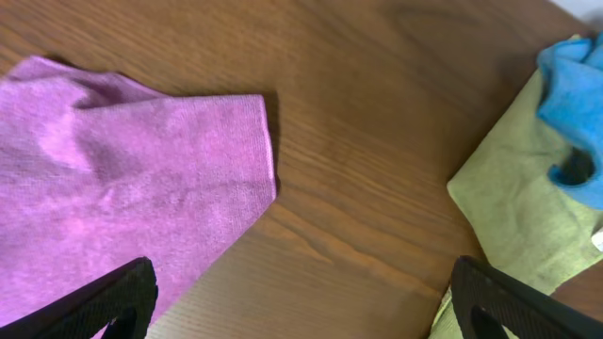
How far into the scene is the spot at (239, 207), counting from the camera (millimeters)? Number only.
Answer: 264
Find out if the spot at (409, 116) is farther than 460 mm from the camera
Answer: no
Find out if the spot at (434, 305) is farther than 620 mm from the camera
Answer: no
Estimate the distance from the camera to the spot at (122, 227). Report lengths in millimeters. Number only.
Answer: 250
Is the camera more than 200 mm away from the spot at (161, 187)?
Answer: yes
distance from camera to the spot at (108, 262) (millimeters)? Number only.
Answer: 250
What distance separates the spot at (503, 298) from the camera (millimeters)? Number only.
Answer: 71
